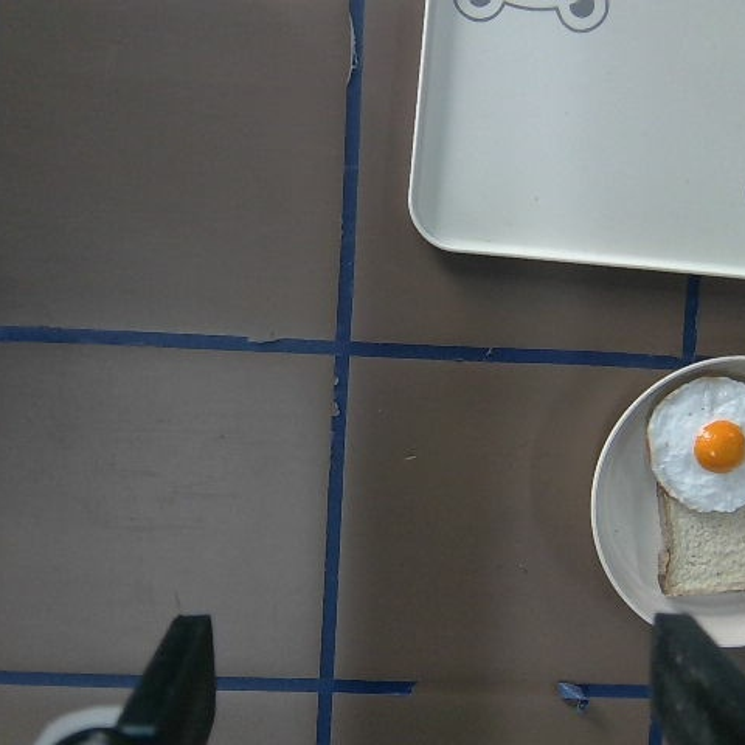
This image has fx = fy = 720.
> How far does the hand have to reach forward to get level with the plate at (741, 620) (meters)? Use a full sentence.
The fingertips would draw even with the plate at (741, 620) after a forward move of 0.327 m.
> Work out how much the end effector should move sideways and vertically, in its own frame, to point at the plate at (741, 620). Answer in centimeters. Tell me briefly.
Shift 24.7 cm right and 15.0 cm down.
